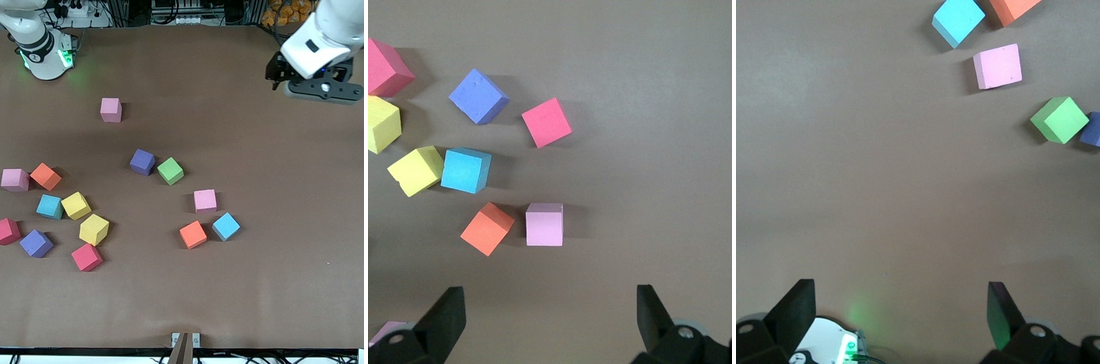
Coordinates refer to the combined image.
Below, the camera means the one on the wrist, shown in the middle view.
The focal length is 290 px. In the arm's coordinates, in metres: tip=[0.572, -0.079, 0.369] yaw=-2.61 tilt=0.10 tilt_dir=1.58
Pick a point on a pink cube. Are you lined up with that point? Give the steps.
Pink cube: pixel (545, 224)
Spot straight below the gripper: (572, 174)
Offset right in the image ~ -0.044 m
Offset up in the image ~ -0.073 m
Image right, in the arm's axes = (cos(yaw), sin(yaw)) = (cos(-2.61), sin(-2.61)) = (-0.862, -0.507)
Image up, in the arm's axes = (-sin(yaw), cos(yaw)) = (0.507, -0.862)
Move = offset right * image right + offset up * image up = -0.044 * (-0.862, -0.507) + (-0.073) * (0.507, -0.862) = (0.001, 0.085) m
Target = tip + move = (0.572, -0.079) + (0.001, 0.085) = (0.573, 0.006) m
Length of the move = sqrt(0.001**2 + 0.085**2) = 0.085 m
Lined up (within 0.02 m)? 0.085 >= 0.02, so no
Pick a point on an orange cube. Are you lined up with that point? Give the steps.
Orange cube: pixel (487, 228)
Spot straight below the gripper: (572, 174)
Offset right in the image ~ -0.140 m
Offset up in the image ~ -0.079 m
Image right, in the arm's axes = (cos(yaw), sin(yaw)) = (cos(-2.61), sin(-2.61)) = (-0.862, -0.507)
Image up, in the arm's axes = (-sin(yaw), cos(yaw)) = (0.507, -0.862)
Move = offset right * image right + offset up * image up = -0.140 * (-0.862, -0.507) + (-0.079) * (0.507, -0.862) = (0.081, 0.139) m
Target = tip + move = (0.572, -0.079) + (0.081, 0.139) = (0.653, 0.060) m
Length of the move = sqrt(0.081**2 + 0.139**2) = 0.161 m
Lined up (within 0.02 m)? 0.161 >= 0.02, so no
